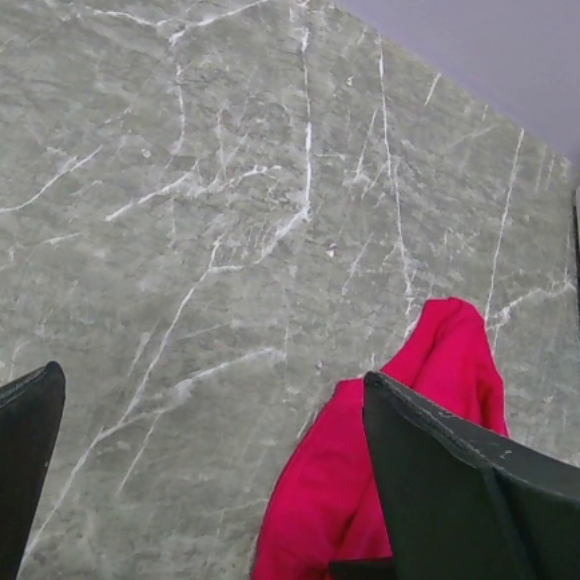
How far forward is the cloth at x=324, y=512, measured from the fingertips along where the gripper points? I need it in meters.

0.05 m

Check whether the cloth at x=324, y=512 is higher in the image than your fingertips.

No

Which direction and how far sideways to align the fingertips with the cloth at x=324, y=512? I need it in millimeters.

Right 72 mm

